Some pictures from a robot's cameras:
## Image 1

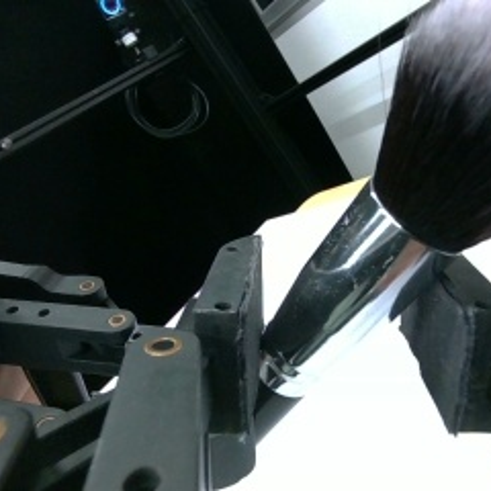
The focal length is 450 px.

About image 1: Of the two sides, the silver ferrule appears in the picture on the right.
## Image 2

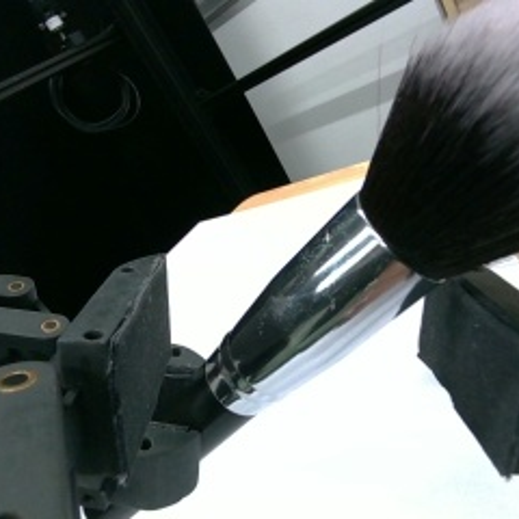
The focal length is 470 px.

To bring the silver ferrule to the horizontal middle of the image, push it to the left.
